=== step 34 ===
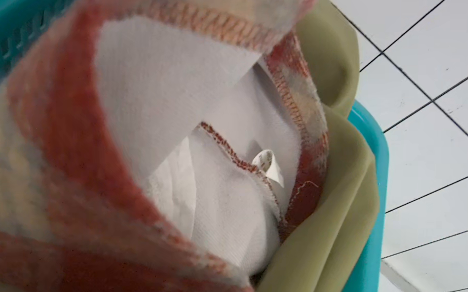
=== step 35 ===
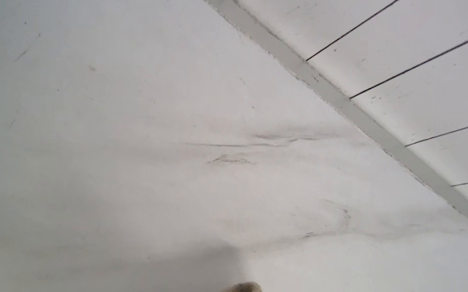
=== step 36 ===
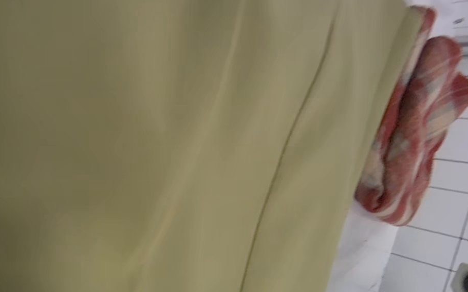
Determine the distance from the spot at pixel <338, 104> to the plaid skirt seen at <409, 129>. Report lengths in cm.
22.4 cm
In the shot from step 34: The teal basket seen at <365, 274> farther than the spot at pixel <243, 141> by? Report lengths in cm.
4.3 cm
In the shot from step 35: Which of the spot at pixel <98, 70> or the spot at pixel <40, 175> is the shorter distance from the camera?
The spot at pixel <40, 175>
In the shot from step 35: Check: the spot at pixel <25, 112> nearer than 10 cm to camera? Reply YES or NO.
NO
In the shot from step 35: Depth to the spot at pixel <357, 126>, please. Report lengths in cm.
28.8 cm
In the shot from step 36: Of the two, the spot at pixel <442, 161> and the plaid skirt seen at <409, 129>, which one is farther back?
The spot at pixel <442, 161>
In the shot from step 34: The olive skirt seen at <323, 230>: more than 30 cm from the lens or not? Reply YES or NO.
NO
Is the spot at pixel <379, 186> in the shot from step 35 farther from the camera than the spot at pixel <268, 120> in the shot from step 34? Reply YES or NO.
YES
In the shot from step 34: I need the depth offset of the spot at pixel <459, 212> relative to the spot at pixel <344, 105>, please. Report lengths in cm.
13.3 cm
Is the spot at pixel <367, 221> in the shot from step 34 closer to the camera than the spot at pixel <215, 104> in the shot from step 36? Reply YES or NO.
NO
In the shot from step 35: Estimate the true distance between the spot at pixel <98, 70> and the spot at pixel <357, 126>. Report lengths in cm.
19.7 cm
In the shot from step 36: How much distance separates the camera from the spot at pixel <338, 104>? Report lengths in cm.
26.6 cm
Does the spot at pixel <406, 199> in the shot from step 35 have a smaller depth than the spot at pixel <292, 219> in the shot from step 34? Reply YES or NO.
NO
